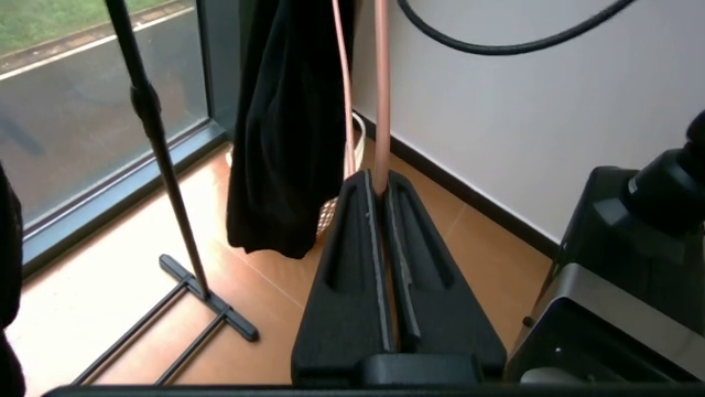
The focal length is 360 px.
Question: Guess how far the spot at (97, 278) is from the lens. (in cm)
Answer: 110.8cm

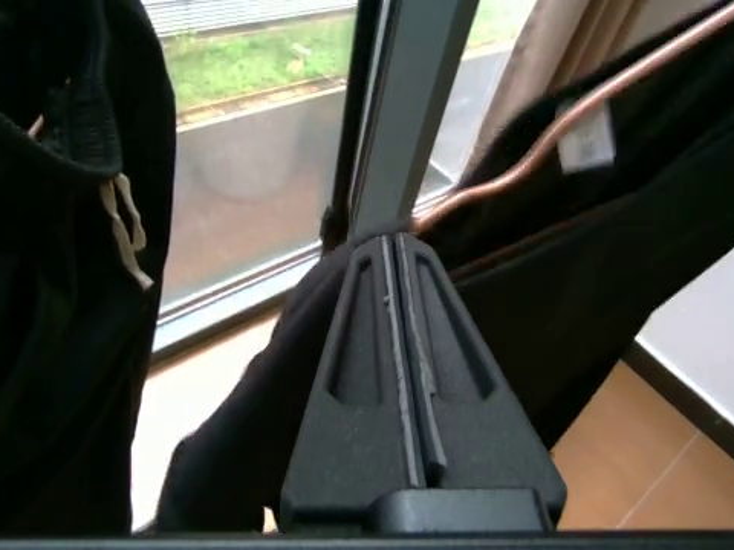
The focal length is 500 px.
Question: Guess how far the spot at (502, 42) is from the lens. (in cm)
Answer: 109.5cm

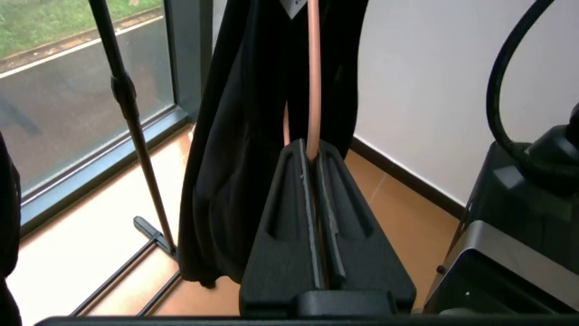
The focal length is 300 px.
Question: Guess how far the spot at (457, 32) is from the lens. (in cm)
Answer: 107.0cm

